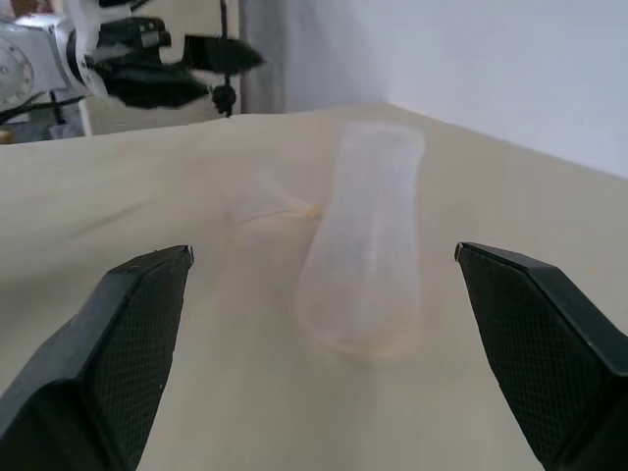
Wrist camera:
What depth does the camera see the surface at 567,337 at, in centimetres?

6.2 cm.

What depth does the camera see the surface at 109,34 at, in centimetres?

26.6 cm.

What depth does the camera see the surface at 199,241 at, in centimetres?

35.4 cm.

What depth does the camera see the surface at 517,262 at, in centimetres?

7.7 cm.

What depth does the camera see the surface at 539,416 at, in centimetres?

6.8 cm.

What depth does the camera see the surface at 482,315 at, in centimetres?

8.8 cm.

